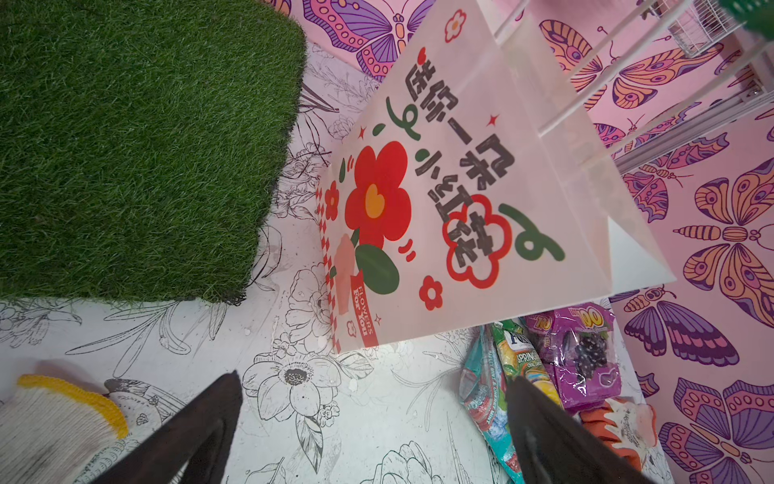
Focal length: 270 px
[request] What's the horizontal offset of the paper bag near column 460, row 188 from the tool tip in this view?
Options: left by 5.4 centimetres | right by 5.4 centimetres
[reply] right by 5.4 centimetres
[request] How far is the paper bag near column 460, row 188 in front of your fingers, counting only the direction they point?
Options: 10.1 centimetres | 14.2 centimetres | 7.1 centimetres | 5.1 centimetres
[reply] 10.1 centimetres
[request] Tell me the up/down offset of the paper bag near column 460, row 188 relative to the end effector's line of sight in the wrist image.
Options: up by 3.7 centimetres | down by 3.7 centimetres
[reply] up by 3.7 centimetres
